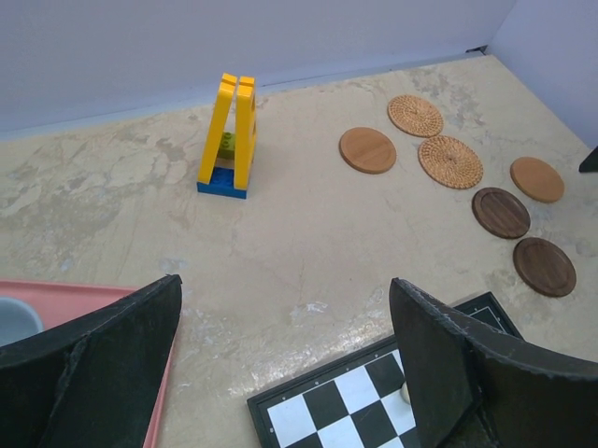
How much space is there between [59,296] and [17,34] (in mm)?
302

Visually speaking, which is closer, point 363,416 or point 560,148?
point 363,416

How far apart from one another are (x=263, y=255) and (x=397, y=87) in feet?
1.396

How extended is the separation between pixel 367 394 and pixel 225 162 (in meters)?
0.334

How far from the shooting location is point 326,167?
0.536 metres

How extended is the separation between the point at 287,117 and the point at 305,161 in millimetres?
92

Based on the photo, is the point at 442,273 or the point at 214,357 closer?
the point at 214,357

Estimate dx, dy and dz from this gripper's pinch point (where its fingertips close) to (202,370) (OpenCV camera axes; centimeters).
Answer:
(-9.6, 12.1, 22.1)

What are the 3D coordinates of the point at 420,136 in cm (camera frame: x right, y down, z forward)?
(19.1, -15.0, 60.3)

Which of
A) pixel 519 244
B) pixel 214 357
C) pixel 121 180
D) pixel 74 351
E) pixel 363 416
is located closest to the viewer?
pixel 74 351

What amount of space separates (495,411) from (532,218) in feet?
1.894

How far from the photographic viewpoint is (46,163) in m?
0.463

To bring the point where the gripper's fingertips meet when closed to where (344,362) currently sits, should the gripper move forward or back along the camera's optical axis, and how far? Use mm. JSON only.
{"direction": "forward", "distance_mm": 229}

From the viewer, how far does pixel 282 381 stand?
37.6cm

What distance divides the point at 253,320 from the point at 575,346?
402 mm

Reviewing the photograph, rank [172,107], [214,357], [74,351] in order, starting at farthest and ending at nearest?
[172,107]
[214,357]
[74,351]

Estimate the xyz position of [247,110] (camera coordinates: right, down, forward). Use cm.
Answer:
(-6.2, -12.5, 39.1)

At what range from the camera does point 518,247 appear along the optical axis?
511mm

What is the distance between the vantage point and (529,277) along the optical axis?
19.21 inches

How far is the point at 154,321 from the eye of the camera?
12.0cm

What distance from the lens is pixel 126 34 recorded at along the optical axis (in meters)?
0.462

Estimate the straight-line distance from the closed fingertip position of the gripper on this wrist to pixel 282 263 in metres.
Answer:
0.298

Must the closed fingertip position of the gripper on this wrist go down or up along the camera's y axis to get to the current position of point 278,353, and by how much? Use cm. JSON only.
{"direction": "down", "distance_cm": 11.1}

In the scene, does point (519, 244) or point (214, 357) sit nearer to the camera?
point (214, 357)

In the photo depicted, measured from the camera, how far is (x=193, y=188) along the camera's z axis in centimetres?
48.0

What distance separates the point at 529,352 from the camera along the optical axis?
77mm

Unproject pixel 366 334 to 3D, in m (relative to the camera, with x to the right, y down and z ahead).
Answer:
(0.071, 0.123, 0.417)
